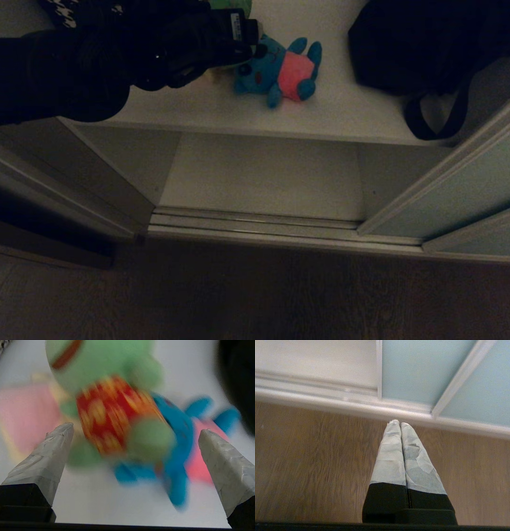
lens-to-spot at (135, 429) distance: 150 millimetres
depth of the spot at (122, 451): 165 millimetres
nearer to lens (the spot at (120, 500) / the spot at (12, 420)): the spot at (12, 420)
